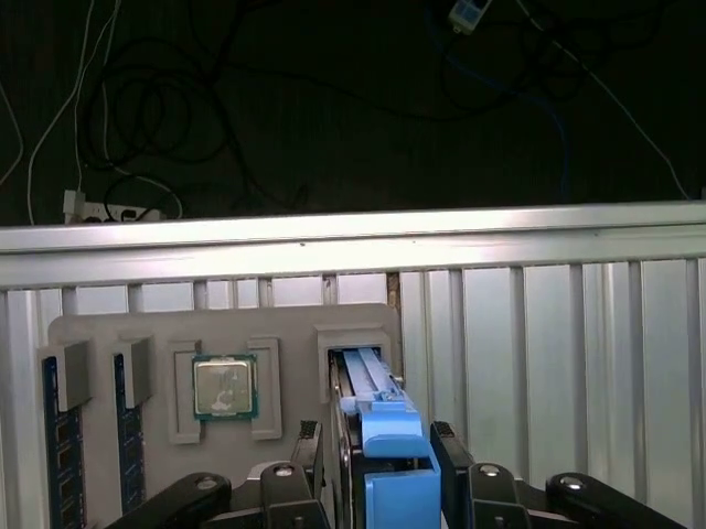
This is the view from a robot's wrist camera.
I'd like to know the width of the square chip. I'd put it at 3.6 cm.
depth from camera for the grey tray Estimated at 26.3 cm.
